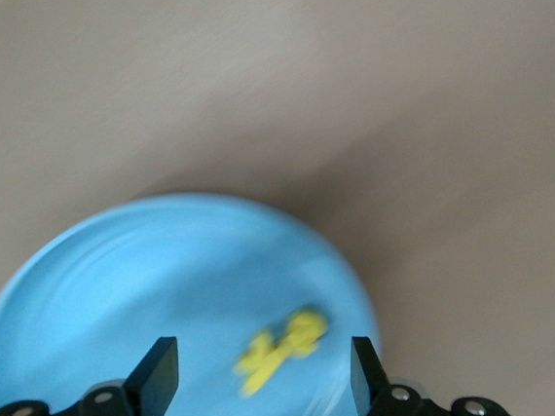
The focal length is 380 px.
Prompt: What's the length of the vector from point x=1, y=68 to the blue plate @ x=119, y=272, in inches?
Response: approximately 4.4 in

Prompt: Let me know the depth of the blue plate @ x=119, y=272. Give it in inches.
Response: approximately 7.7 in

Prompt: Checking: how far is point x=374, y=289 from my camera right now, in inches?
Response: approximately 8.8 in

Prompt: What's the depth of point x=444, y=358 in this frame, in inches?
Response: approximately 9.4 in

